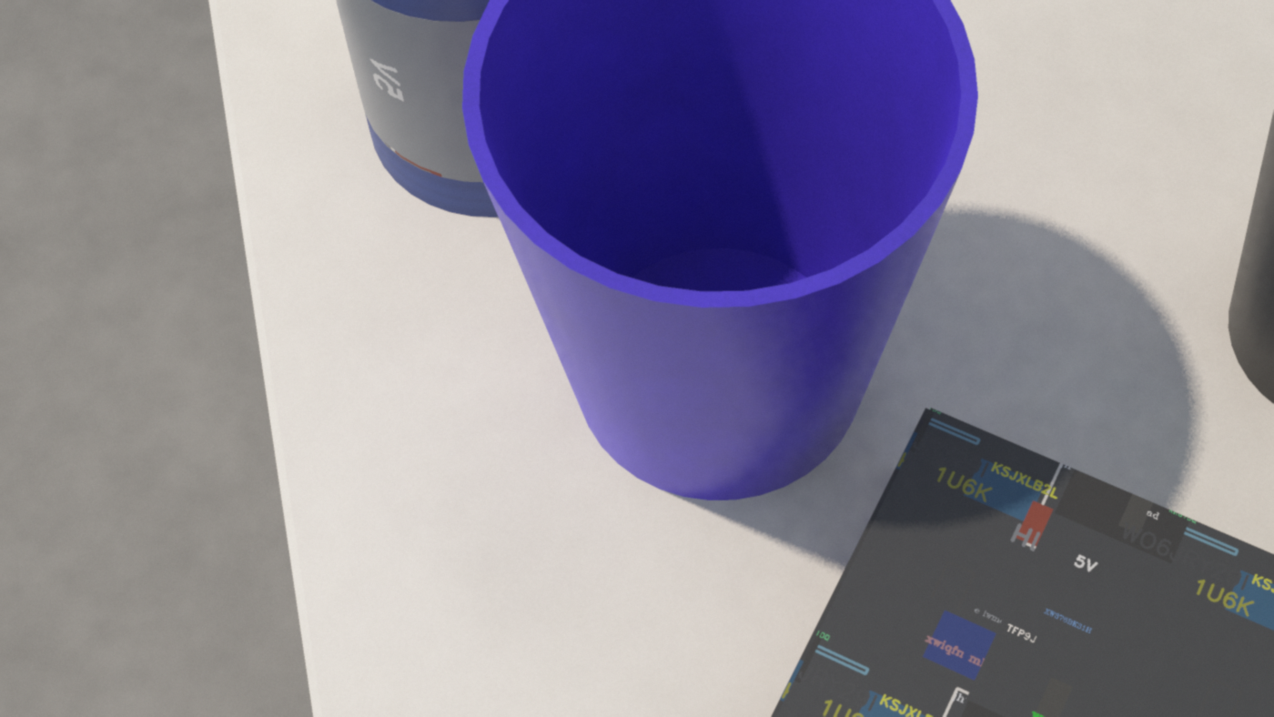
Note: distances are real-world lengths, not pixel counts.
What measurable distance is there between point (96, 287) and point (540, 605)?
2.627 ft

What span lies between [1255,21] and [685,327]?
21.6 centimetres

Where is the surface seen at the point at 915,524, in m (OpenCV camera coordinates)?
(0.054, 0.032, 0.416)

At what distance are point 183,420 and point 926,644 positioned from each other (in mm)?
804

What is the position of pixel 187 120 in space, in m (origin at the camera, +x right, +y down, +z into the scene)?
(-0.261, -0.138, 1.243)

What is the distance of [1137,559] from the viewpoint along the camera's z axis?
41.1 cm

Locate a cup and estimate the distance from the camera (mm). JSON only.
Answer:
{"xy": [720, 202], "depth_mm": 469}

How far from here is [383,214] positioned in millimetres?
494

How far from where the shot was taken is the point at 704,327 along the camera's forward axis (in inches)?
14.32

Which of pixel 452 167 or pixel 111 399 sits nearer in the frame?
pixel 452 167

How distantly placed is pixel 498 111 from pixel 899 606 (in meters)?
0.121

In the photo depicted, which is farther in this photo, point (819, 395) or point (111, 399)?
point (111, 399)

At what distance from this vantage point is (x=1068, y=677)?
0.400 metres

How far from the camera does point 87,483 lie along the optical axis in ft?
3.723

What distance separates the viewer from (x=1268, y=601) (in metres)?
0.406

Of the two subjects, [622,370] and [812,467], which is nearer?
[622,370]

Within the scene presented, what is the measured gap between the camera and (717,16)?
422 millimetres

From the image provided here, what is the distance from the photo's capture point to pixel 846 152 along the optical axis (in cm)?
43.7
